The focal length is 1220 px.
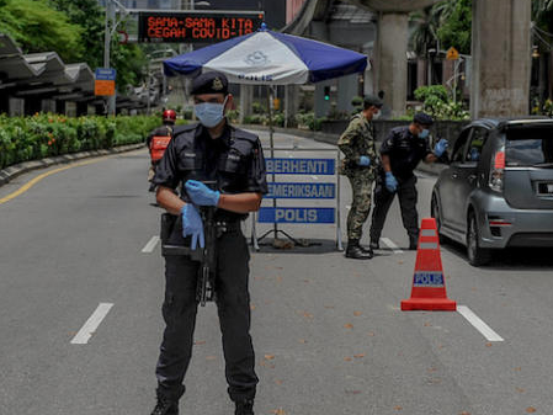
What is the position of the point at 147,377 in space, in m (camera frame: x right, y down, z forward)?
(-0.87, 1.15, 8.25)

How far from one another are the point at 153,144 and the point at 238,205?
16.7 metres

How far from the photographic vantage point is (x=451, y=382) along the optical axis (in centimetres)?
832

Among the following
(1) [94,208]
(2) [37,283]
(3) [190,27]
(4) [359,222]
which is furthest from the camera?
(3) [190,27]

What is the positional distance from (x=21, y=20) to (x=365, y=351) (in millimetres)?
41939

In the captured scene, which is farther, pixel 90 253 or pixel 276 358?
pixel 90 253

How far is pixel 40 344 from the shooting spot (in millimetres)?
9508

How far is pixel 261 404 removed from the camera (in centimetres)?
753

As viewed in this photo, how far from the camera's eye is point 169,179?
21.6 ft

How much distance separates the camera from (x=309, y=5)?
78.8m

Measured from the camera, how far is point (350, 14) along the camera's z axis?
79024 millimetres

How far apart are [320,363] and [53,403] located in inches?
86.3

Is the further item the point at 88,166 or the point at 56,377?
the point at 88,166

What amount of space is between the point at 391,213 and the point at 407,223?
728cm

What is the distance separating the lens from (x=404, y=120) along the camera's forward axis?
178 ft

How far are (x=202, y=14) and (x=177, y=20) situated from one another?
1.19 meters

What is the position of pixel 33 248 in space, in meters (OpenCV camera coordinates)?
(-3.32, 0.56, 16.58)

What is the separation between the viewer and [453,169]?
651 inches

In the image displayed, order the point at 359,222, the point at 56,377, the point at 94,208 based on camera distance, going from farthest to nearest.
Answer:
the point at 94,208
the point at 359,222
the point at 56,377

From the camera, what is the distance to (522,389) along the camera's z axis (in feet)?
26.7

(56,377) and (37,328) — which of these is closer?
(56,377)

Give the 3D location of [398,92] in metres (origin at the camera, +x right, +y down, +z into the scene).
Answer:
(6.61, -6.22, 66.70)

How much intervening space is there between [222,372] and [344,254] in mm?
8123
